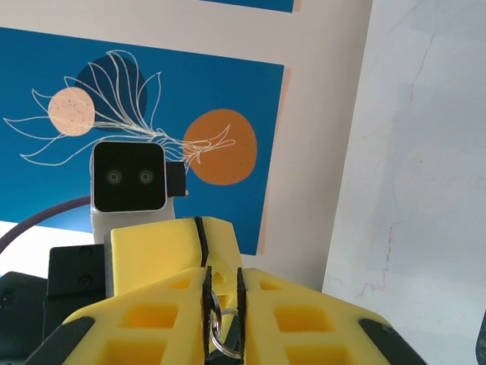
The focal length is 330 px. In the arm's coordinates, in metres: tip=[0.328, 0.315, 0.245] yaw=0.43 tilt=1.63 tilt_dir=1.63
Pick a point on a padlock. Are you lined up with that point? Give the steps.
Padlock: at (220, 334)
Where the gripper would land if lowered straight down: right of the picture
Error right in the picture ~ -0.038 m
Error up in the picture ~ 0.033 m
Picture right, in the arm's axes = (cos(yaw), sin(yaw)) = (cos(0.43), sin(0.43)) = (0.909, 0.417)
Picture up, in the arm's axes = (-sin(yaw), cos(yaw)) = (-0.417, 0.909)
Move = error right * picture right + error up * picture up = -0.038 * (0.909, 0.417) + 0.033 * (-0.417, 0.909) = (-0.048, 0.014) m
Goal = tip + move = (0.328, 0.315) + (-0.048, 0.014) = (0.280, 0.329) m
Length of the move = sqrt((-0.048)**2 + 0.014**2) = 0.050 m
Lined up (within 0.02 m)? 0.050 >= 0.02, so no
